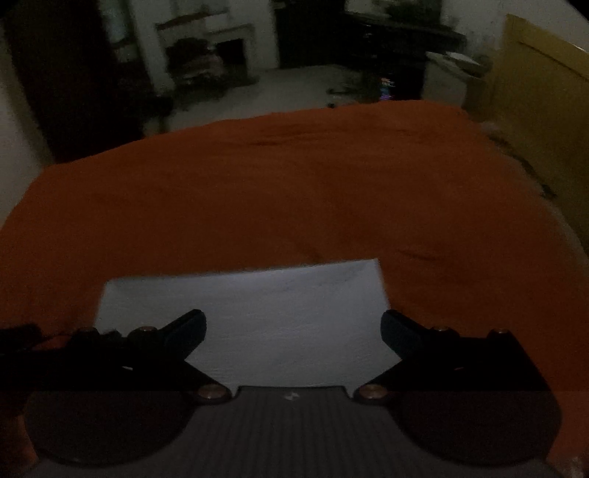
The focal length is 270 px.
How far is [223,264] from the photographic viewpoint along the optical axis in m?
0.479

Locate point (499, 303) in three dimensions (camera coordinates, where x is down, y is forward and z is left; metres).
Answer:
(0.088, 0.386, -0.351)

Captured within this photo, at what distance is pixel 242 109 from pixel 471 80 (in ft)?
5.608

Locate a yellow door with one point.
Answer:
(545, 110)

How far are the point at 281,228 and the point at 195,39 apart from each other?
2149 millimetres

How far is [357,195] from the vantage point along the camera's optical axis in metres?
0.567

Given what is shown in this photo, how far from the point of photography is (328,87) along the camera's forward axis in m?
2.147

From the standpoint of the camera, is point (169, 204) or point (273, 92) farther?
point (273, 92)

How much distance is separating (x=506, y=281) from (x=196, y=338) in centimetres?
52.6

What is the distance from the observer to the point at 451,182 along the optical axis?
58.0cm

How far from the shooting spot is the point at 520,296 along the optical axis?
0.387 metres

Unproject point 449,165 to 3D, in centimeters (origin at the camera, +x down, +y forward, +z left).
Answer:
(-23.0, 61.9, -39.3)

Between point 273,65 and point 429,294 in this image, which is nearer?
point 429,294

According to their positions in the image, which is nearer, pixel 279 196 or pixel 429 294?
pixel 429 294

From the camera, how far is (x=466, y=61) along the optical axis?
2.666 ft

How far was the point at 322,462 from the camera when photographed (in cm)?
3.8

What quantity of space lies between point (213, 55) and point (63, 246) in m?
2.063

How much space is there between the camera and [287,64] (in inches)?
81.91
